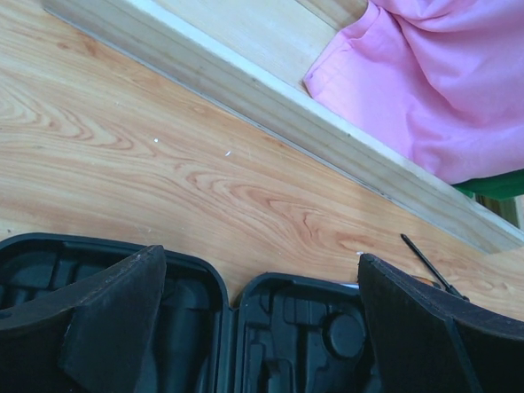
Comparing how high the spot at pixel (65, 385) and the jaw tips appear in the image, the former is lower.
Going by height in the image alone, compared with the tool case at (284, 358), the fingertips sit higher.
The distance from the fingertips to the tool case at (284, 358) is 14.6 cm.
